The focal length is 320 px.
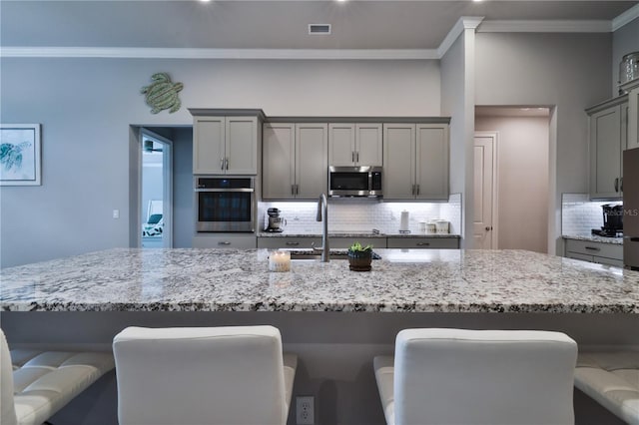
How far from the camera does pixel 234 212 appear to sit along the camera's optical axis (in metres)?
3.76

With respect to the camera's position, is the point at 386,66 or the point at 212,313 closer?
the point at 212,313

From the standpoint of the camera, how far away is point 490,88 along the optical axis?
3.60m

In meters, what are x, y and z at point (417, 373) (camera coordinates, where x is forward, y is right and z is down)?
(0.79, 0.24, 0.39)

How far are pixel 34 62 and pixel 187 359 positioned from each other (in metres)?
5.35

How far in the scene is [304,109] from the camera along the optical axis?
14.1 feet

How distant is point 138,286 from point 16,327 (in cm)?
67

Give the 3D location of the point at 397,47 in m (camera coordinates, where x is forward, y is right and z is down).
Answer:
(4.11, 1.00, -2.11)

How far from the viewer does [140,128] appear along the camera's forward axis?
4406 mm

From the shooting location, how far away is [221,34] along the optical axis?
150 inches

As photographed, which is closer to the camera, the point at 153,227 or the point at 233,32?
the point at 233,32

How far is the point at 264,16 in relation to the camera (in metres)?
3.44

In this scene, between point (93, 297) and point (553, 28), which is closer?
point (93, 297)

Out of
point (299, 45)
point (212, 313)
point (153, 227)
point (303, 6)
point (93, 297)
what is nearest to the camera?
point (93, 297)

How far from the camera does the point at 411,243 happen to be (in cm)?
380

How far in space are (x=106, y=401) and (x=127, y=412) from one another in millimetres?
787

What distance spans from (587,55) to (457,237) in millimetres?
2501

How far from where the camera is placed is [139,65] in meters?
4.21

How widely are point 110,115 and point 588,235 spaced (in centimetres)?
595

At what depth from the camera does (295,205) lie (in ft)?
14.2

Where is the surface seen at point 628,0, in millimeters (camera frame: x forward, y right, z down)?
(3170, 3037, -2085)

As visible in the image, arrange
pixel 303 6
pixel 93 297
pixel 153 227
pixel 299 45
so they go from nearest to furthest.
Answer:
pixel 93 297
pixel 303 6
pixel 299 45
pixel 153 227

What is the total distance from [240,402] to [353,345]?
1.96 feet
